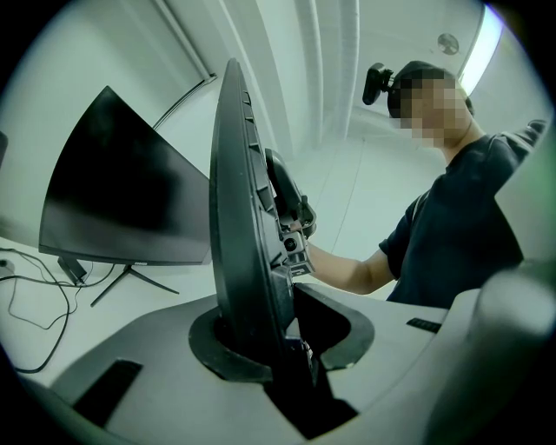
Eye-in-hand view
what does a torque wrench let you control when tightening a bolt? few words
How much torque is applied
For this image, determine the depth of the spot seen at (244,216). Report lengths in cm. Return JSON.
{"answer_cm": 7.1}
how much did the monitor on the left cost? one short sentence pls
I can't tell its price from a photo.
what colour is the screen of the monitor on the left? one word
Black
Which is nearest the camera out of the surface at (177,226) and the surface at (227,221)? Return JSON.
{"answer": "surface at (227,221)"}
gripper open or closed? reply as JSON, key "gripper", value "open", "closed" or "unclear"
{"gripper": "unclear"}
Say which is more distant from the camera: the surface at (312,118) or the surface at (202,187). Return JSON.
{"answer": "surface at (312,118)"}
